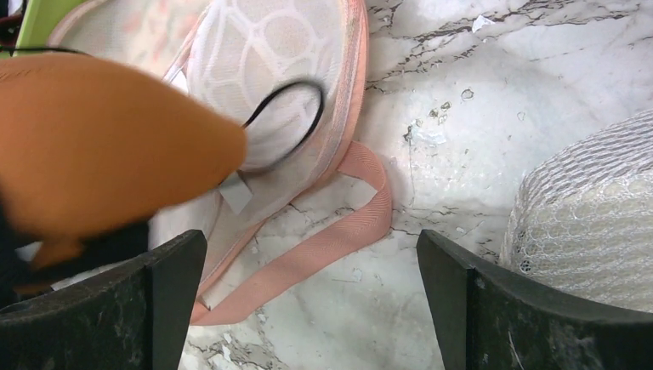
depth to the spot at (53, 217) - 14.9 centimetres.
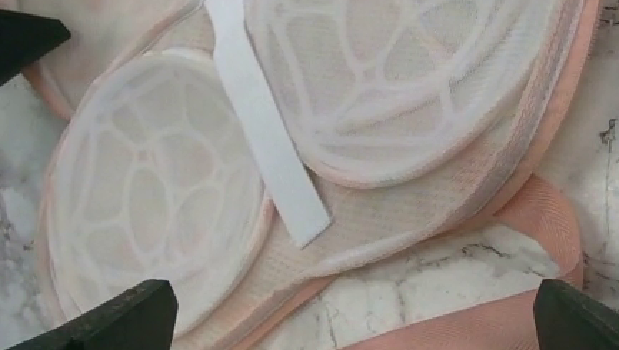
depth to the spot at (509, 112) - 18.7 centimetres.
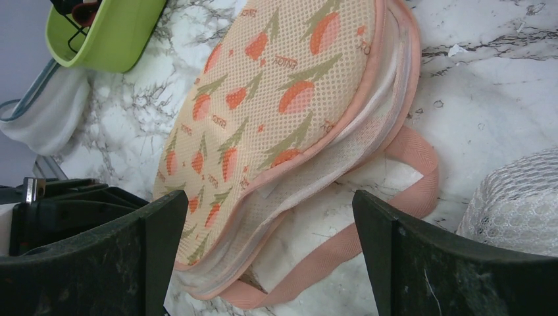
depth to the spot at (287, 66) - 20.7 centimetres.
